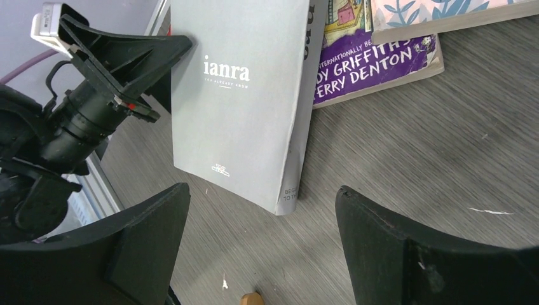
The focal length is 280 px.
Q1. Distance of the purple book @ column 363, row 68 from the lens?
A. 0.10m
B. 0.48m
C. 0.22m
D. 0.05m
A1. C. 0.22m

Q2. How big is the sideways gap from the hand to the purple book @ column 363, row 68, and which way?
A. right by 0.08m
B. left by 0.08m
A2. A. right by 0.08m

